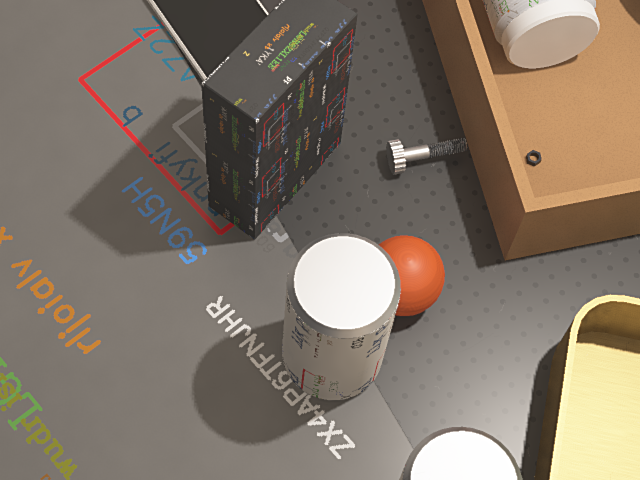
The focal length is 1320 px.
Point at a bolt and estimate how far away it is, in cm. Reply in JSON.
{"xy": [419, 152], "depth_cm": 91.9}
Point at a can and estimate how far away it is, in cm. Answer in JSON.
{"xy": [338, 315], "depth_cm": 75.1}
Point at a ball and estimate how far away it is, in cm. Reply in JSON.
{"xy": [415, 273], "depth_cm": 84.2}
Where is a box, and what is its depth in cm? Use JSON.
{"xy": [276, 109], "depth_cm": 77.3}
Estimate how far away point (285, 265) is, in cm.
89.6
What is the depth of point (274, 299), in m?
0.89
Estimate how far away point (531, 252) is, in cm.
90.4
